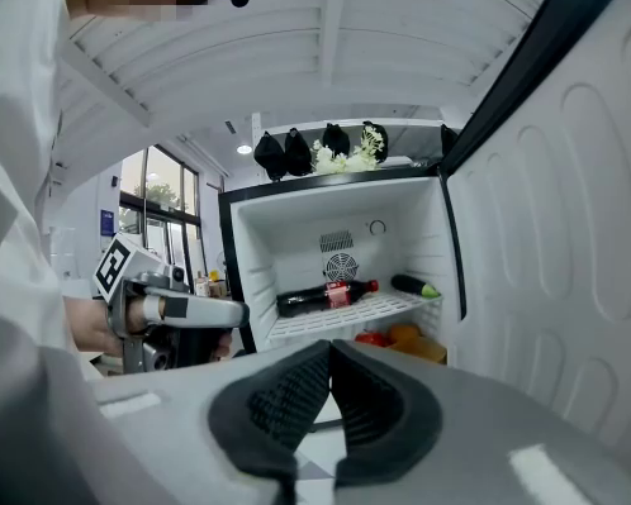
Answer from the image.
closer: the spot at <171, 181> or the cola bottle at <328, 296> = cola bottle at <328, 296>
further back: the spot at <300, 232> or the spot at <159, 275> = spot at <300, 232>
farther item, the spot at <451, 342> vs the tan container at <418, 342> = tan container at <418, 342>
real distance the tan container at <418, 342> to the cola bottle at <328, 296> (millimeters) = 264
